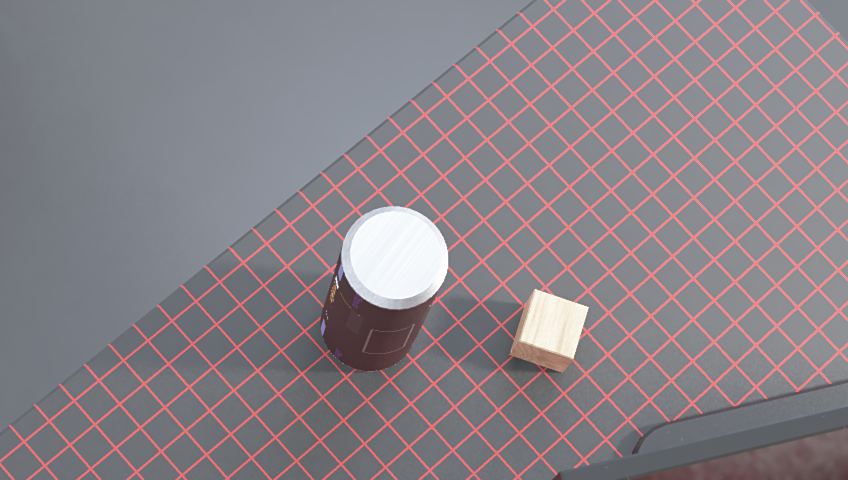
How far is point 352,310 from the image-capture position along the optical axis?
1.100 metres

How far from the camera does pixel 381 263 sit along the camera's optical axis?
1.074m

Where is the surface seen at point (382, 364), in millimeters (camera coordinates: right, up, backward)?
(-22, -67, -1179)

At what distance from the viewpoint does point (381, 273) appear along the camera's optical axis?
1073 millimetres

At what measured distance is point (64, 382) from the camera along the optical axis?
117.3 centimetres

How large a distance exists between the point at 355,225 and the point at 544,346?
154 millimetres

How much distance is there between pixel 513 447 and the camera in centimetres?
119.3

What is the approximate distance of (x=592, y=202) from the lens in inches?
48.89

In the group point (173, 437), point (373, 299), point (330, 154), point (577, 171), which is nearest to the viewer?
point (373, 299)

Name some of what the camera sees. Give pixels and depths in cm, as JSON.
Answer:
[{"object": "can", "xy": [383, 287], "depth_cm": 107.1}]

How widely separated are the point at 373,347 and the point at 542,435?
0.118 metres

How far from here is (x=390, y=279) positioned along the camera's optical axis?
107.2 centimetres

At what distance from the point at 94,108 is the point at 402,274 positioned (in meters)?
0.925

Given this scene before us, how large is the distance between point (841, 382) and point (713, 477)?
46.4 cm

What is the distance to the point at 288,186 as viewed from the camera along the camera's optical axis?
1.946 meters

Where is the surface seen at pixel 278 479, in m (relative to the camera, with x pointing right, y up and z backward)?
(-0.078, -0.128, -1.171)

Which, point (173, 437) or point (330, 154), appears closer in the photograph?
point (173, 437)
